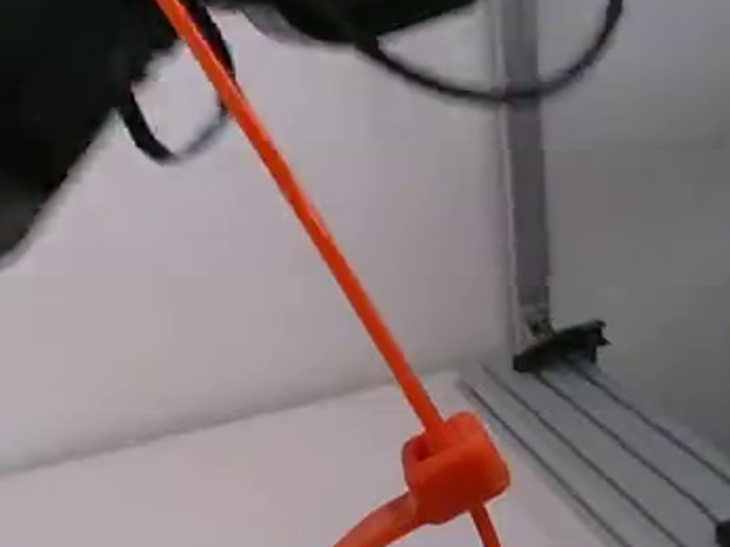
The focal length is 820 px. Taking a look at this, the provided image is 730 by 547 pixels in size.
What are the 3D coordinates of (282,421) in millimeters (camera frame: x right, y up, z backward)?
(-95, -171, -931)

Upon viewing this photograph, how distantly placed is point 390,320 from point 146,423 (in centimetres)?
30.9

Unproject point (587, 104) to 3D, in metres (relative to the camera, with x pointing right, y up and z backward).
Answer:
(0.240, 0.182, -0.939)

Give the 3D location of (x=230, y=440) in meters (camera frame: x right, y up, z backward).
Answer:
(-0.152, -0.189, -0.906)

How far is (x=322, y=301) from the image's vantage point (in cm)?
94.1

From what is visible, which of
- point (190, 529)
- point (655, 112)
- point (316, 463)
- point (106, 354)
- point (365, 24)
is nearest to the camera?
point (365, 24)

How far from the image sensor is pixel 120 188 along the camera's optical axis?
2.774ft

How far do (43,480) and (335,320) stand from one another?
375 mm

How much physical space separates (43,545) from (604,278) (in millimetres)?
701

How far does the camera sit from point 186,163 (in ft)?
2.813

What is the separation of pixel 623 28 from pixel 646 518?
1.755 ft

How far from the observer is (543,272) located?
964 mm

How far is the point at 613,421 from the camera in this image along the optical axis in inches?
30.21

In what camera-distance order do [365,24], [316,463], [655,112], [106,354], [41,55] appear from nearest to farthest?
1. [41,55]
2. [365,24]
3. [316,463]
4. [106,354]
5. [655,112]

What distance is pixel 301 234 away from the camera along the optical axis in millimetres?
912

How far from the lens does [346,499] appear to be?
30.03 inches

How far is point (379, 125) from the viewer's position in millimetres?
901

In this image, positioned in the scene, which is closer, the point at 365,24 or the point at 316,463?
the point at 365,24

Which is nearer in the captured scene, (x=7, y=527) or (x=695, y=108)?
(x=7, y=527)

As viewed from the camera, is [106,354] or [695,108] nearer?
[106,354]

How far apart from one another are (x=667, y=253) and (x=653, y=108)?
18.1 centimetres

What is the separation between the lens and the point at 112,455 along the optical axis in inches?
35.70

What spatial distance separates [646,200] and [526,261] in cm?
17.1
